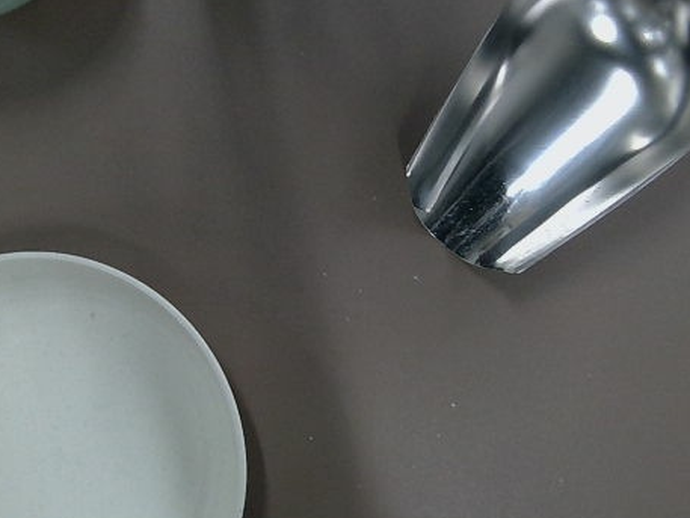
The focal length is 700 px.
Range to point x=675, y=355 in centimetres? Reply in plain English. 31.9 cm or so.
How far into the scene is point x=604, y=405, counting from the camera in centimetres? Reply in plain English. It's about 32.3 cm away.
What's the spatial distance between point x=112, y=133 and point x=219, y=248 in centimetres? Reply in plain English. It's about 7.7 cm.
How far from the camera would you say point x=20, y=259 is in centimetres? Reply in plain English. 32.9 cm.
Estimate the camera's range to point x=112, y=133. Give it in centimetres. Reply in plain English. Roughly 34.4 cm.
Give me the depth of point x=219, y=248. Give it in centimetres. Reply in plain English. The camera is 34.0 cm from point x=219, y=248.
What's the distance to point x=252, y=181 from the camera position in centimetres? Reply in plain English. 33.7 cm, roughly.
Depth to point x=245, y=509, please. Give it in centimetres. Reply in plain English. The camera is 34.0 cm from point x=245, y=509.
